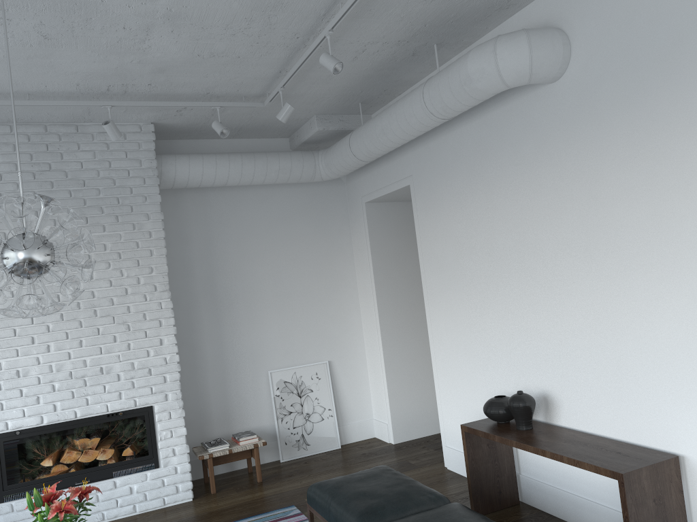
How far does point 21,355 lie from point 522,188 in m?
3.90

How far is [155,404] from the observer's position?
16.4 feet

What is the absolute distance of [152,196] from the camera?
511 cm

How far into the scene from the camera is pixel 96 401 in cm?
482

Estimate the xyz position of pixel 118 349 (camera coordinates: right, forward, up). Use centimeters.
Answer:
(-188, 491, -72)

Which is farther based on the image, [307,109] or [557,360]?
[307,109]

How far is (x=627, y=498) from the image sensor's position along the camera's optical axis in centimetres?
283

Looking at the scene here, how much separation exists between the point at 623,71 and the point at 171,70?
9.17ft

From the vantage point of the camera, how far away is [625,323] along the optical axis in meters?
3.26

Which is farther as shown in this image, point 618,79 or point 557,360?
point 557,360

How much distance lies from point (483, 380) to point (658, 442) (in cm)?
150

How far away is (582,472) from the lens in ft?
12.0

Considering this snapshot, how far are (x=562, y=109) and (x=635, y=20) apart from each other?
623 millimetres

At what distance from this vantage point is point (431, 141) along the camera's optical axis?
15.9ft

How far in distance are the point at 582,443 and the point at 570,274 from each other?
0.96 meters

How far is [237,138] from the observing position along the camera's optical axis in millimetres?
6036

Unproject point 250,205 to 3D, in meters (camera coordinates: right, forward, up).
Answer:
(-0.98, 6.05, 0.56)

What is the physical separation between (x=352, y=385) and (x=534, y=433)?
2.89m

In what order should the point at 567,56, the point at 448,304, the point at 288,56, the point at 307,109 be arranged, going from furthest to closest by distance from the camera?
the point at 307,109
the point at 448,304
the point at 288,56
the point at 567,56

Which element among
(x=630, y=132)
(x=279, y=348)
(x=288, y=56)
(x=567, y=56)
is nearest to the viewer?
(x=630, y=132)

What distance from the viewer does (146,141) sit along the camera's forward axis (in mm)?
5142

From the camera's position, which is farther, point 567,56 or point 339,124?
point 339,124

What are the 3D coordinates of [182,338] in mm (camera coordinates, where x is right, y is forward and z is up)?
(-1569, 5692, -728)
